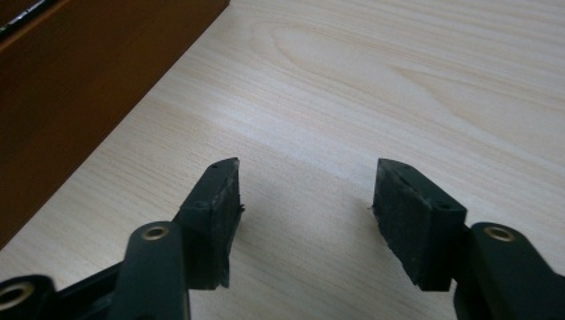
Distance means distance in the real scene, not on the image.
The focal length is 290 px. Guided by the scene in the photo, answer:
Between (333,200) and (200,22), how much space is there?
0.400ft

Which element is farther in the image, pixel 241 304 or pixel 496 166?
pixel 496 166

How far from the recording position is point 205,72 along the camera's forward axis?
0.490ft

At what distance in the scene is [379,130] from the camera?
0.128m

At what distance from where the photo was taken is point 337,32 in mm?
161

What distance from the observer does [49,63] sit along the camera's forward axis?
0.100 meters

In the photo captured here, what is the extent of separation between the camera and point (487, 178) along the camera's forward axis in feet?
0.378

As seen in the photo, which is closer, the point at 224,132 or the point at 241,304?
the point at 241,304

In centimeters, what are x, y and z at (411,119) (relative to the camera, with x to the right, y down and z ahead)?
(5.8, -1.8, 13.0)

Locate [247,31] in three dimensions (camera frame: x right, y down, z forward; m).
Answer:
(-0.020, -0.073, 0.164)

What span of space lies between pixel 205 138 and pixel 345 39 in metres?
0.093

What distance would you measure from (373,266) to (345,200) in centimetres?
2.5

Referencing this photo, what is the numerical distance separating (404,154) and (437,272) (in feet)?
0.206

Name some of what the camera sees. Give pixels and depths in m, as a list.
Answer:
- box wall [85, 74]: 0.112 m

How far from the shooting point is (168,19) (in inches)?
5.47

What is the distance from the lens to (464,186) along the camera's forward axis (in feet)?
0.373

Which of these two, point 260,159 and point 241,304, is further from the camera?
point 260,159

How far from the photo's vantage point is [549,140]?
0.402 feet
